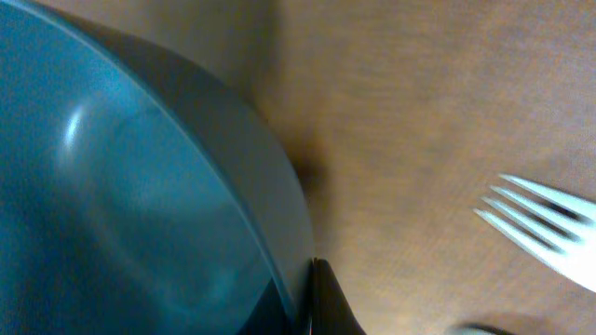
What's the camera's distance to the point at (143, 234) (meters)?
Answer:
about 0.140 m
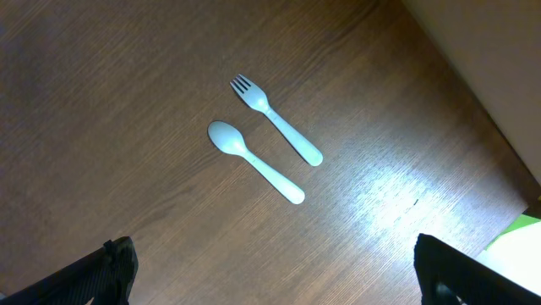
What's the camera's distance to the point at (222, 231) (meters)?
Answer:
about 0.373 m
